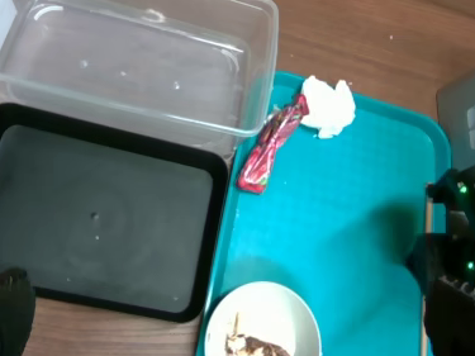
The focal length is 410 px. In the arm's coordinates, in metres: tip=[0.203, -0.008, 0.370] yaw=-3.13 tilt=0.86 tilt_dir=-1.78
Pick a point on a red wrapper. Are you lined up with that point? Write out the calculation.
Red wrapper: pixel (253, 176)
Spot straight below the gripper: (139, 304)
Offset right in the image ≈ 0.121 m
Offset up in the image ≈ 0.144 m
Image right, in the arm's axes = (cos(yaw), sin(yaw)) = (cos(-3.13), sin(-3.13)) = (-1.000, -0.012)
Image up, in the arm's axes = (-sin(yaw), cos(yaw)) = (0.012, -1.000)
Move = offset right × image right + offset up × image up = 0.121 × (-1.000, -0.012) + 0.144 × (0.012, -1.000) = (-0.119, -0.145) m
Target = tip + move = (0.203, -0.008) + (-0.119, -0.145) = (0.084, -0.153) m
Distance to move = √((-0.119)² + (-0.145)²) = 0.188 m
Lined up (within 0.02 m)? 0.188 ≥ 0.02, so no
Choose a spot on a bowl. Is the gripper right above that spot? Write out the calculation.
Bowl: pixel (262, 311)
Spot straight below the gripper: (139, 304)
Offset right in the image ≈ 0.130 m
Offset up in the image ≈ -0.007 m
Image right, in the arm's axes = (cos(yaw), sin(yaw)) = (cos(-3.13), sin(-3.13)) = (-1.000, -0.012)
Image up, in the arm's axes = (-sin(yaw), cos(yaw)) = (0.012, -1.000)
Move = offset right × image right + offset up × image up = 0.130 × (-1.000, -0.012) + (-0.007) × (0.012, -1.000) = (-0.130, 0.005) m
Target = tip + move = (0.203, -0.008) + (-0.130, 0.005) = (0.073, -0.003) m
Distance to move = √((-0.130)² + 0.005²) = 0.130 m
Lined up (within 0.02 m)? 0.130 ≥ 0.02, so no
